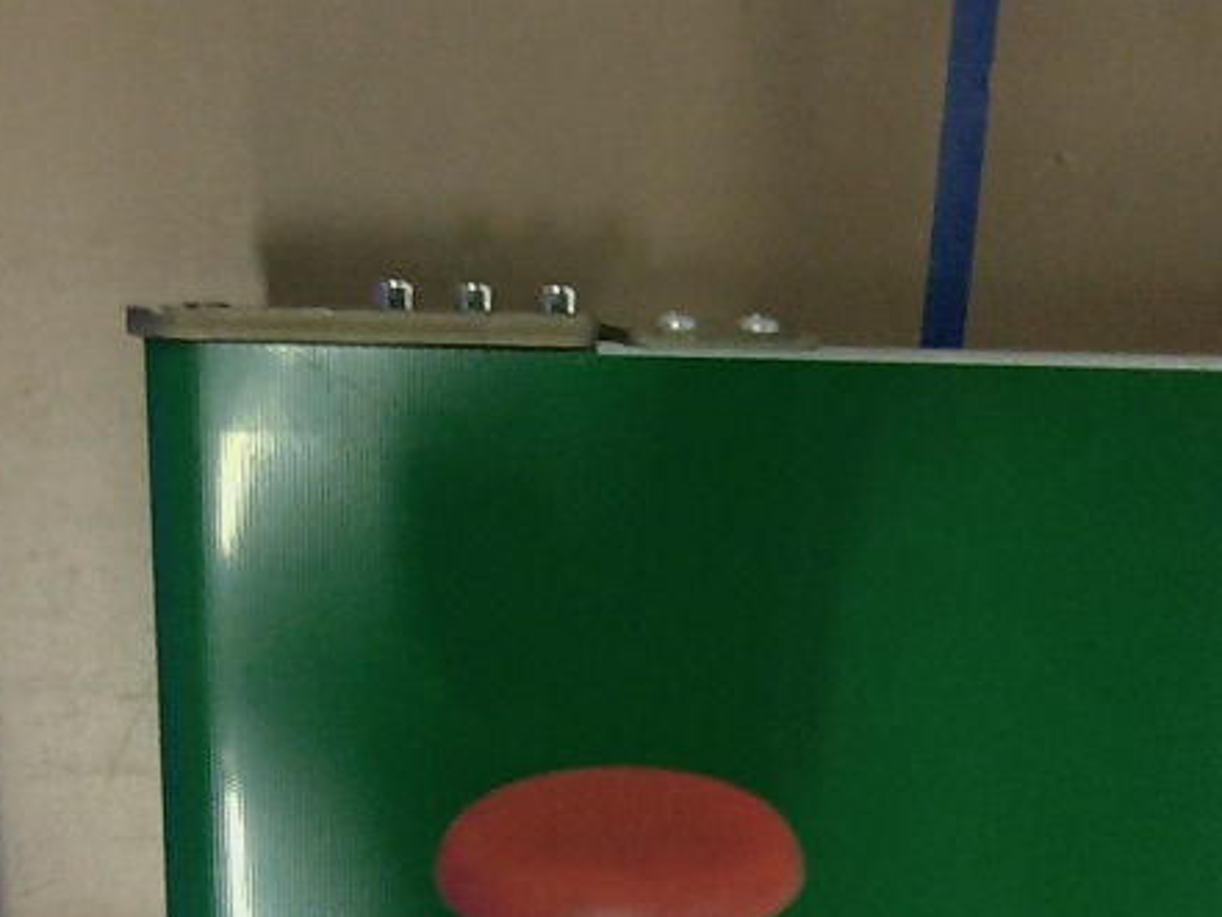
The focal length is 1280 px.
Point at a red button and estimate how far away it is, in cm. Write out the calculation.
Location: (638, 868)
Opposite edges: (439, 868), (802, 868)
Size in the image = 802 - 439 = 363 px
True size: about 4.2 cm
Depth = focal length * true size / size in the image = 1280 * 4.2 / 363 = 14.8 cm
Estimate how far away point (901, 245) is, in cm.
28.7
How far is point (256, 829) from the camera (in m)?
0.24
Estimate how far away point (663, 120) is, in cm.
27.9
